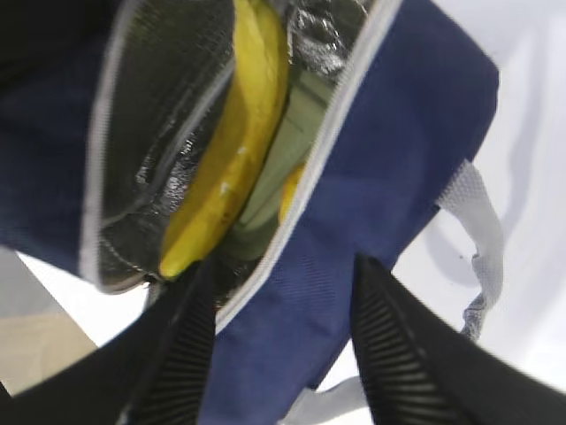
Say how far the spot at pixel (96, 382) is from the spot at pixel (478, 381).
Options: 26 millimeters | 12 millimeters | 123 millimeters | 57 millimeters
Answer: 57 millimeters
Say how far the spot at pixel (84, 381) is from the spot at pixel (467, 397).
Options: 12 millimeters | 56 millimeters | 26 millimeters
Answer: 56 millimeters
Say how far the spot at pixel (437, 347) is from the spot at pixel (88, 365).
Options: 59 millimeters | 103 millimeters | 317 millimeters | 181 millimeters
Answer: 59 millimeters
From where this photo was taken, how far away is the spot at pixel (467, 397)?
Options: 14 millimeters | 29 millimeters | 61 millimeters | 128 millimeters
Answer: 61 millimeters
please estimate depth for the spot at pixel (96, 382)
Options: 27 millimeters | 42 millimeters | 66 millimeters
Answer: 66 millimeters
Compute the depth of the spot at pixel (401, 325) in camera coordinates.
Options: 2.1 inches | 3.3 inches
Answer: 3.3 inches
